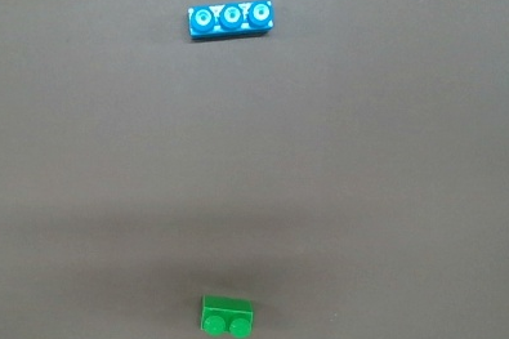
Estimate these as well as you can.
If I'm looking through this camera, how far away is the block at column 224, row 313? 62.0 centimeters.
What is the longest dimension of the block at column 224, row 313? 6.3 centimeters.
